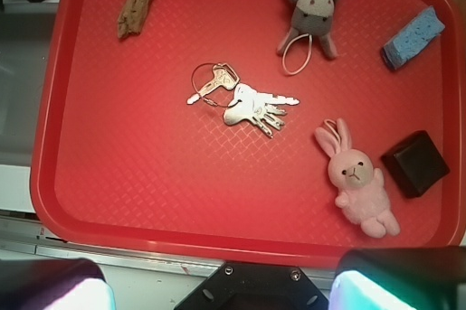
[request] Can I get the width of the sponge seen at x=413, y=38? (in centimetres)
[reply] Approx. 2.6 centimetres.
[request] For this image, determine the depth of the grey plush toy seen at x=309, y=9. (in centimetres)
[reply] Approx. 26.2 centimetres.
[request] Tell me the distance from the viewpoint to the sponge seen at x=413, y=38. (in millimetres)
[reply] Approx. 271 millimetres.
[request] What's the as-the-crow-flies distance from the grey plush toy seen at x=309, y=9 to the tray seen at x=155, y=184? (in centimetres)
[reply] Approx. 21.6 centimetres.
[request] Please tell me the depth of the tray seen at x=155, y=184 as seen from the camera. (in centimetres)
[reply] Approx. 28.9 centimetres.
